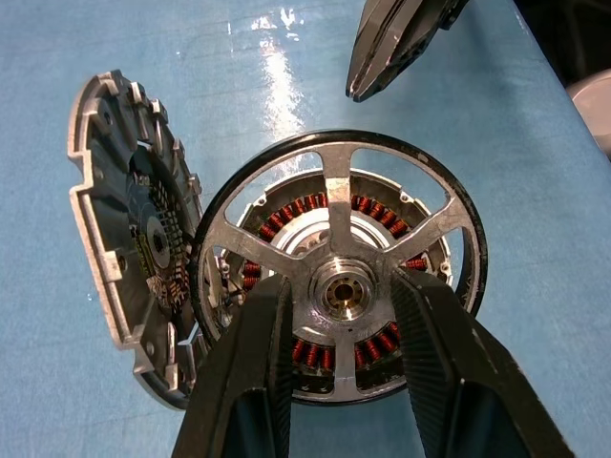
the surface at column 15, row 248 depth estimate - 19.0 cm
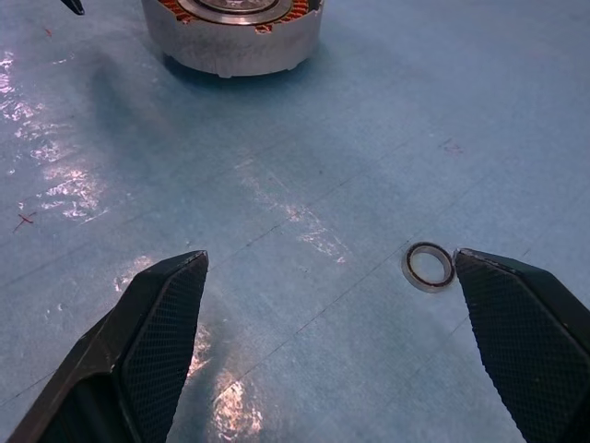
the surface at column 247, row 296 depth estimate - 13.4 cm
